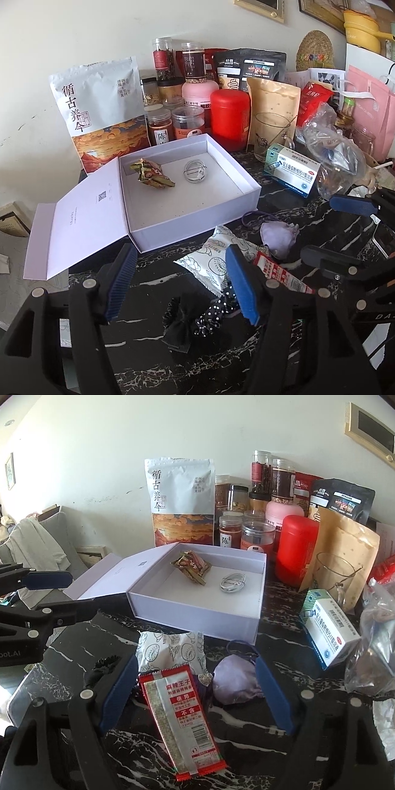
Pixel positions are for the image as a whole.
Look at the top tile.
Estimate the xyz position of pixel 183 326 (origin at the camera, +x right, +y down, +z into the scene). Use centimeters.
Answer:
(-1.4, 16.2, 19.3)

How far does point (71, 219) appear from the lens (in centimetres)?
31.9

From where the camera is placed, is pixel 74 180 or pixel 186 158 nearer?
pixel 186 158

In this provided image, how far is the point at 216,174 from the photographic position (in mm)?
419

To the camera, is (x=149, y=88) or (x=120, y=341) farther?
(x=149, y=88)

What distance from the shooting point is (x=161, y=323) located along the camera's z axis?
211 mm

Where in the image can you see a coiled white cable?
[194,171]

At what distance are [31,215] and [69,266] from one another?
0.66 meters

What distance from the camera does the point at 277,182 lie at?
1.312 ft

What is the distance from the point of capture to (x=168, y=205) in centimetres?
36.0

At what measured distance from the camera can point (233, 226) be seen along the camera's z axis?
1.067 feet

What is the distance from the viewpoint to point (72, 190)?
38.7 cm

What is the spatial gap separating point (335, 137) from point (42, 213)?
0.70m

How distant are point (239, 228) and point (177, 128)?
0.28 meters

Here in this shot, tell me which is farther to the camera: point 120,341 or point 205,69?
point 205,69

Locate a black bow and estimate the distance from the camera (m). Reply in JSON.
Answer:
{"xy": [184, 322], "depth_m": 0.197}

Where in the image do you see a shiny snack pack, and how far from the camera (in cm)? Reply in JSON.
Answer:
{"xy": [152, 176], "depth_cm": 34.7}

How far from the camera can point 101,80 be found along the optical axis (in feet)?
0.96

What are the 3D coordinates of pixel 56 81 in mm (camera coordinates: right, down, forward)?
(-290, -245, 247)

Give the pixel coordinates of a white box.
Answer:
[245,188]

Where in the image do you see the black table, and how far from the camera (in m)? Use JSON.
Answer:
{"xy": [336, 225], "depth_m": 0.305}

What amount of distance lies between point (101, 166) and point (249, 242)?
0.37 m

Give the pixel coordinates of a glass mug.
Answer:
[270, 137]
